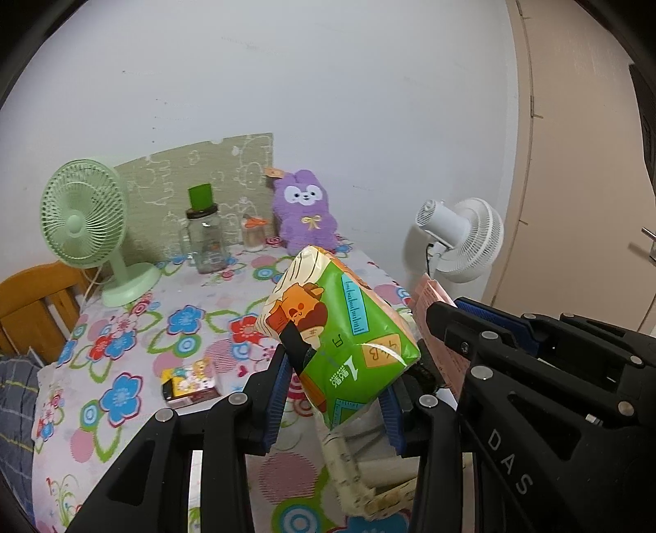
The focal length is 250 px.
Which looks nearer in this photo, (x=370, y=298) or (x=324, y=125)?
(x=370, y=298)

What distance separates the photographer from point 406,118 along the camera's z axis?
0.613m

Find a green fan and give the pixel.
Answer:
[88, 230]

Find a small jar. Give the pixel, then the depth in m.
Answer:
[254,234], 0.558 m

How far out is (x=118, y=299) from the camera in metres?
0.398

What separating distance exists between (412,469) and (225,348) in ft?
0.912

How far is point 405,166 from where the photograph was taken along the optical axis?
2.298 ft

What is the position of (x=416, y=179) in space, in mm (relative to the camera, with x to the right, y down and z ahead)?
(281, -351, 740)

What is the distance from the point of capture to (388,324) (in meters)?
0.091

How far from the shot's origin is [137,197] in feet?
1.504

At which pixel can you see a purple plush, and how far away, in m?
(306, 213), 0.540 m

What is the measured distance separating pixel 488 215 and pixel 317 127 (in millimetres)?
531

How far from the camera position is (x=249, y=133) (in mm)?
503

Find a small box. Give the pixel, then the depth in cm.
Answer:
(191, 381), 24.7 cm

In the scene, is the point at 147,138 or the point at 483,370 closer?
the point at 483,370

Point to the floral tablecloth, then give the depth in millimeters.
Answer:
(172, 328), 355 millimeters

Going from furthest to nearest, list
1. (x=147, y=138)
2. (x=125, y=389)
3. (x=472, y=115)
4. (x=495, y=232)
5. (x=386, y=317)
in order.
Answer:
(x=472, y=115) → (x=495, y=232) → (x=147, y=138) → (x=125, y=389) → (x=386, y=317)

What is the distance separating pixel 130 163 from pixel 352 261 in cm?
59.4

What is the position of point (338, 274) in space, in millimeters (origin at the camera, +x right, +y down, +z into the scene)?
(3, -5, 104)

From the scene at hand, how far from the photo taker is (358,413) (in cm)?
9.2

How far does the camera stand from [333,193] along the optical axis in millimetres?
668

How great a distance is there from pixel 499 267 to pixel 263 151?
116.0cm
